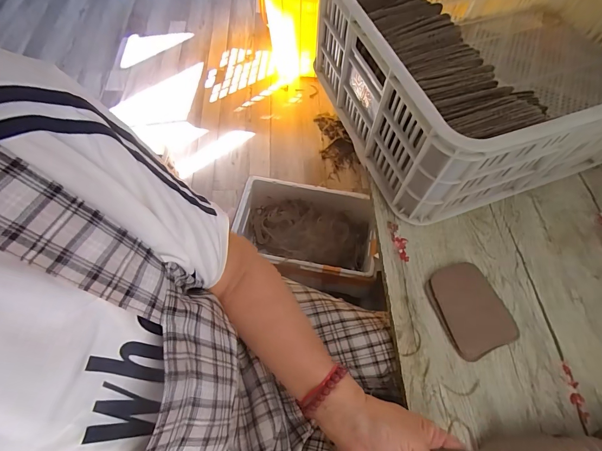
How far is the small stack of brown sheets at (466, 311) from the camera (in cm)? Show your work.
Edges: (447, 264), (493, 350)
Physical span ≈ 13.3 cm
Span in pixels = √((493 − 447)² + (350 − 264)²) = 98 px
Focal length ≈ 340 px
Depth = focal length × physical span / span in pixels = 340 × 13.3 / 98 = 46.1 cm
